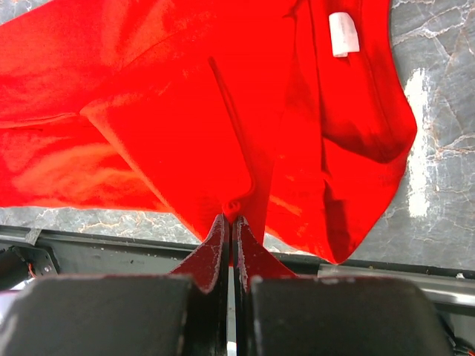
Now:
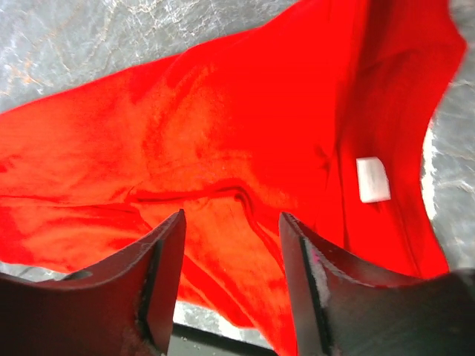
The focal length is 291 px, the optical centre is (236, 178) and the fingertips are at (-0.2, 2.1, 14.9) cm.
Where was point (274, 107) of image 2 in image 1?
out of view
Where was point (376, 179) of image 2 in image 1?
[347, 31]
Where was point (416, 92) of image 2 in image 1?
out of view
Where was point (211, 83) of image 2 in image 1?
out of view
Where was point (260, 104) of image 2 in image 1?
out of view
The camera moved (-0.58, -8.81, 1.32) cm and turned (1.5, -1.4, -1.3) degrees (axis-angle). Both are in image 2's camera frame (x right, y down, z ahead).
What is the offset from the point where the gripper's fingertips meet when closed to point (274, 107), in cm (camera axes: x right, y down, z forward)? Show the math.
Same point in image 1: out of view, so can't triangulate
Depth ≈ 18.7 cm
Right of the camera = (x - centre x) × depth / focal length = (274 - 236) × 18.7 / 291 = 2.4 cm
Down from the camera = (y - centre y) × depth / focal length = (107 - 178) × 18.7 / 291 = -4.6 cm
From the fingertips = (right, down, depth) - fingertips = (2.4, -4.6, 18.7) - (-0.2, 2.1, 14.9) = (2.6, -6.7, 3.8) cm
Between the fingers? no
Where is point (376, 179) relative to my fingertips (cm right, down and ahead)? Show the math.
Same point in image 1: (347, 31)
Lens distortion: small
With the camera's turn undone = (347, 31) rotated by (-1.5, 1.4, 1.3) degrees = (357, 42)
Disparity in y = 42 - 179 = -137 px
Pixels from centre = 42 - 178 = -136 px
Depth = (focal length × move down - pixels from centre × move ahead) / disparity = (291 × (-8.81) - (-136) × 1.32) / (-137) = (-2563.71 - (-179.52)) / (-137) = -2384.19 / (-137) = 17.4 cm
Right of the camera = (x - centre x) × depth / focal length = (376 - 236) × 17.4 / 291 = 8.4 cm
Down from the camera = (y - centre y) × depth / focal length = (179 - 178) × 17.4 / 291 = 0.1 cm
From the fingertips = (right, down, depth) - fingertips = (8.4, 0.1, 17.4) - (-0.2, 2.1, 14.9) = (8.6, -2.0, 2.5) cm
Between the fingers? no
